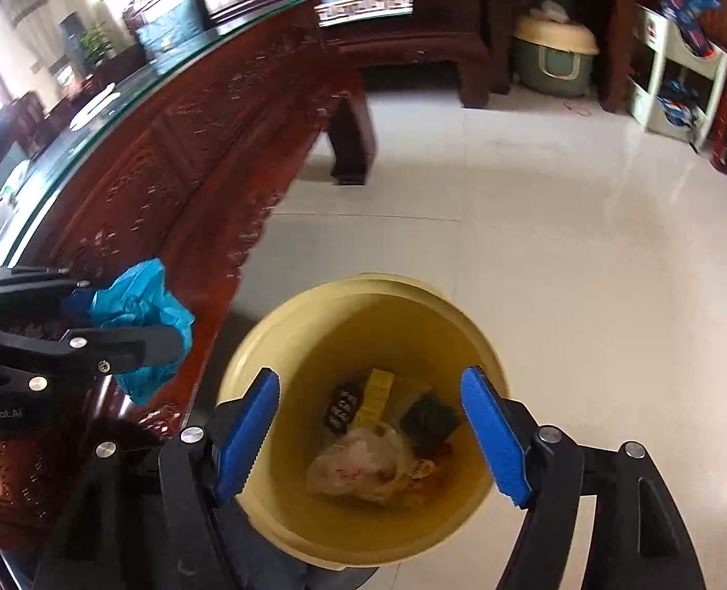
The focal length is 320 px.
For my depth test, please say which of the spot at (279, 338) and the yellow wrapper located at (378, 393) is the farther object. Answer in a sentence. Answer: Of the spot at (279, 338) and the yellow wrapper located at (378, 393), the camera is farther from the yellow wrapper located at (378, 393).
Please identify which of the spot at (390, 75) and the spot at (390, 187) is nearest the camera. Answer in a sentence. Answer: Measured from the camera, the closer of the spot at (390, 75) and the spot at (390, 187) is the spot at (390, 187).
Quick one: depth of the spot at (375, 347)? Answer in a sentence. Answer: The distance from the camera to the spot at (375, 347) is 44.8 cm.
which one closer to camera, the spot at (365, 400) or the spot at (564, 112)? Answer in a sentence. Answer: Of the spot at (564, 112) and the spot at (365, 400), the one nearer the lens is the spot at (365, 400).
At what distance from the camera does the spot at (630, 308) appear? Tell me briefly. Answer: The spot at (630, 308) is at a depth of 49.7 cm.
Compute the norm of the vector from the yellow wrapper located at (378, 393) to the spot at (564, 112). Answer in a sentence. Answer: The segment joining the yellow wrapper located at (378, 393) and the spot at (564, 112) has a length of 111.4 cm.
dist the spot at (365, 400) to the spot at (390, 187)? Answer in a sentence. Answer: A straight line from the spot at (365, 400) to the spot at (390, 187) would be 53.3 cm long.
